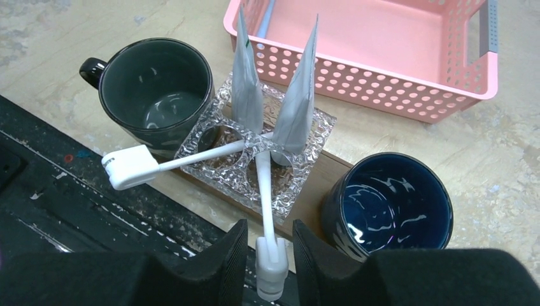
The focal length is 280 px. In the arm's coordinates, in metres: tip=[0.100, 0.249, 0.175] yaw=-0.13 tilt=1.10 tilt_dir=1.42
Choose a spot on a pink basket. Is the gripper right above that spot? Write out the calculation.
Pink basket: pixel (370, 53)
Spot straight below the gripper: (265, 244)
Gap right in the image ≈ 0.146 m
Gap up in the image ≈ 0.254 m
Image right, in the arm's axes = (cos(yaw), sin(yaw)) = (cos(-0.13), sin(-0.13)) = (0.992, -0.130)
Image up, in the arm's axes = (-sin(yaw), cos(yaw)) = (0.130, 0.992)
Move = gap right * image right + gap up * image up = 0.146 * (0.992, -0.130) + 0.254 * (0.130, 0.992) = (0.178, 0.233) m
Goal = tip + move = (0.100, 0.249) + (0.178, 0.233) = (0.278, 0.482) m
Distance to move = sqrt(0.178^2 + 0.233^2) = 0.293 m
Lined up (within 0.02 m)? 0.293 >= 0.02, so no
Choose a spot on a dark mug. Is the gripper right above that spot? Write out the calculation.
Dark mug: pixel (152, 83)
Spot straight below the gripper: (265, 244)
Gap right in the image ≈ -0.116 m
Gap up in the image ≈ 0.149 m
Image right, in the arm's axes = (cos(yaw), sin(yaw)) = (cos(-0.13), sin(-0.13)) = (0.992, -0.130)
Image up, in the arm's axes = (-sin(yaw), cos(yaw)) = (0.130, 0.992)
Move = gap right * image right + gap up * image up = -0.116 * (0.992, -0.130) + 0.149 * (0.130, 0.992) = (-0.096, 0.163) m
Goal = tip + move = (0.100, 0.249) + (-0.096, 0.163) = (0.004, 0.412) m
Distance to move = sqrt((-0.096)^2 + 0.163^2) = 0.189 m
Lined up (within 0.02 m)? 0.189 >= 0.02, so no
